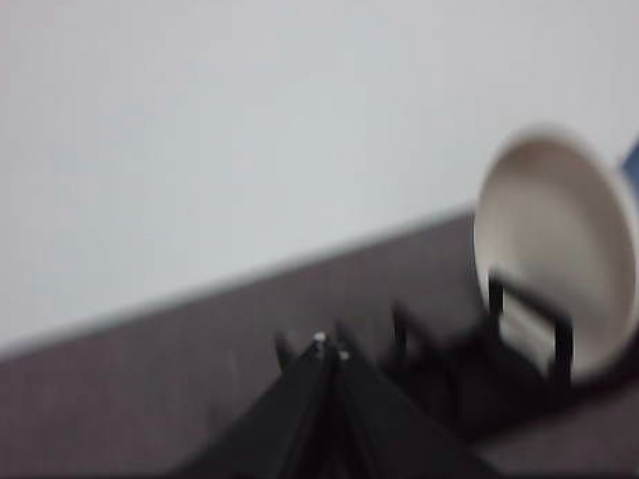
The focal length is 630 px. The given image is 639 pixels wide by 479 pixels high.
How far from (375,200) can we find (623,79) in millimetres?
419

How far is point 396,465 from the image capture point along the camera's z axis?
0.266ft

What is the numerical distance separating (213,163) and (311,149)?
0.13 meters

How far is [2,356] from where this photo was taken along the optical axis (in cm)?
77.2

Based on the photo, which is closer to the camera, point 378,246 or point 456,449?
point 456,449

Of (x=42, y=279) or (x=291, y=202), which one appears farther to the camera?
(x=291, y=202)

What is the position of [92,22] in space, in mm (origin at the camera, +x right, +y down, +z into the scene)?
(-251, -240, 701)

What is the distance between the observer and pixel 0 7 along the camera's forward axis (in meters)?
0.67

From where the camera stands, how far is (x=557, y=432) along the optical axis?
0.47 m

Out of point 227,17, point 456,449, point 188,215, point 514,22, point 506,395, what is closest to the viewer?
point 456,449

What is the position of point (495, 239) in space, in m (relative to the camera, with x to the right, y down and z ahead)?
(0.159, 0.000, 0.567)

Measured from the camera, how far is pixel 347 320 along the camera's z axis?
684 millimetres

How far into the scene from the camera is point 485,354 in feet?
1.78

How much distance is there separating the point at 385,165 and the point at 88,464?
0.51 m

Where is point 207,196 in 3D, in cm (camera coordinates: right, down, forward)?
(-14.0, -5.4, 79.4)

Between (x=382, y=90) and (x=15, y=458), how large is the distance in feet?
1.92

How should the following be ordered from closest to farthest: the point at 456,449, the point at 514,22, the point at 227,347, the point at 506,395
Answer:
1. the point at 456,449
2. the point at 506,395
3. the point at 227,347
4. the point at 514,22

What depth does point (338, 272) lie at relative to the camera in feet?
2.60

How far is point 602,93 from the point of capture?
927 millimetres

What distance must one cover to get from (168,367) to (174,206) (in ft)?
0.69

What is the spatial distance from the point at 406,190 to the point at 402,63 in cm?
17.5

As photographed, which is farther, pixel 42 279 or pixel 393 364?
pixel 42 279

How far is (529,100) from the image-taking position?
896 millimetres
